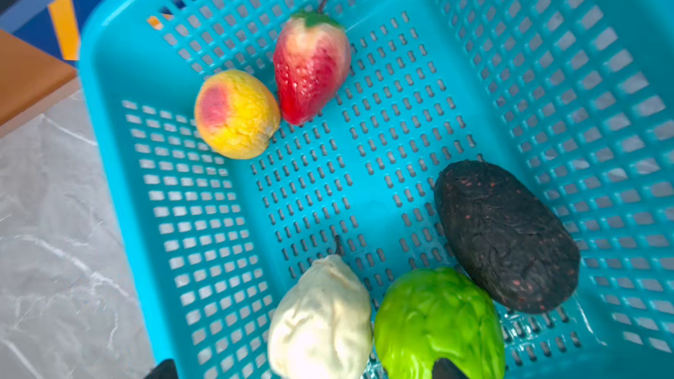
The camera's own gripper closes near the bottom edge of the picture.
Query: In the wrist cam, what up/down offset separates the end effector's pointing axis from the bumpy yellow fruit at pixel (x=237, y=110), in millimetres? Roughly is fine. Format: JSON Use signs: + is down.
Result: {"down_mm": -54}
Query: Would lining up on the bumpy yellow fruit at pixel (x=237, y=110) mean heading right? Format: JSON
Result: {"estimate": false}
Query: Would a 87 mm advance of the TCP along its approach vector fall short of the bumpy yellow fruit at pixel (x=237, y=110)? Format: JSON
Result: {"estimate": true}
